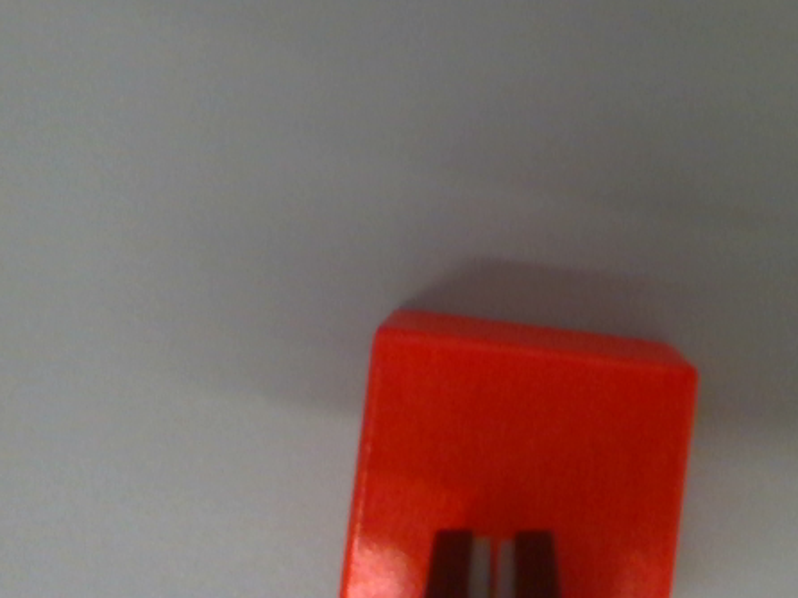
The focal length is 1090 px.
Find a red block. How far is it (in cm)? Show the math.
Location: (503, 430)
Opposite edges: (357, 459), (680, 501)
Size in pixels = √((680 − 357)² + (501 − 459)²) = 326 px
True size ≈ 4.3 cm
Distance = focal length × true size ÷ size in pixels = 1090 × 4.3 ÷ 326 = 14.4 cm
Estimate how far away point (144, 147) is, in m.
0.167
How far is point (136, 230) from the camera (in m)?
0.167
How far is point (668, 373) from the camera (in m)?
0.146
